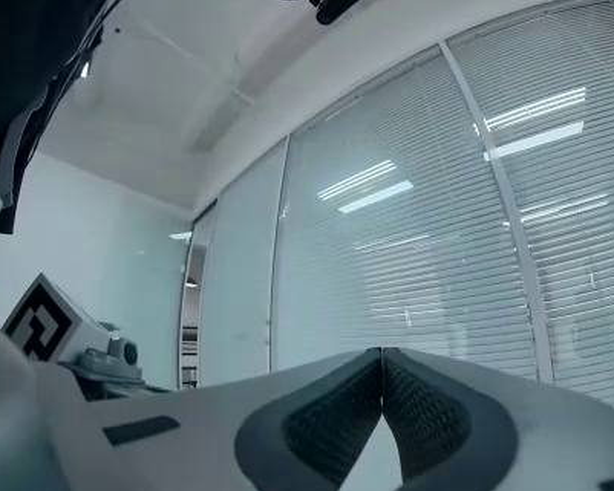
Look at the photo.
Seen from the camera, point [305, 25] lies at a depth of 158.9 cm.
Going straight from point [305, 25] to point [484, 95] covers 186.5 cm.
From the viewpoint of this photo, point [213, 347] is 157.4 cm away.
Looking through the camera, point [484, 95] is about 54.5 cm away.
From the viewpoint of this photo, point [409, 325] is 60.8 cm away.
